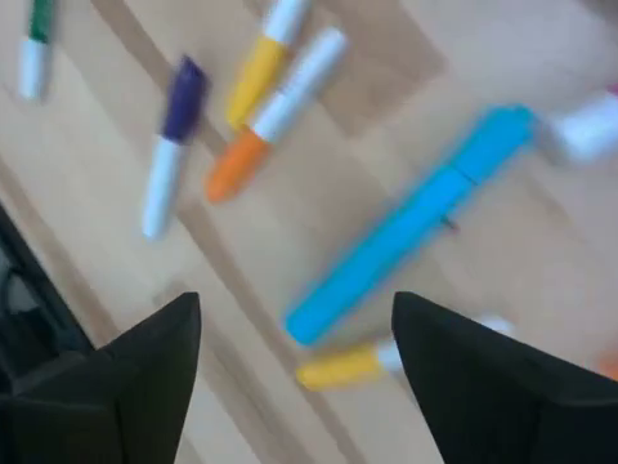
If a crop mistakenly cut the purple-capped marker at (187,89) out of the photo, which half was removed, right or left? left
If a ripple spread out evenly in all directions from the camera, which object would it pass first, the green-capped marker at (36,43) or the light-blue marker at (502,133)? the light-blue marker
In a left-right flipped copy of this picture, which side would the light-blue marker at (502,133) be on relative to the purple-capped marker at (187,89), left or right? left
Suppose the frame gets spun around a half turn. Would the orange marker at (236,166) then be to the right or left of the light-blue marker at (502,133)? right
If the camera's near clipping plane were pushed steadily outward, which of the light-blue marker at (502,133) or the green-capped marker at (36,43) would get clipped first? the light-blue marker
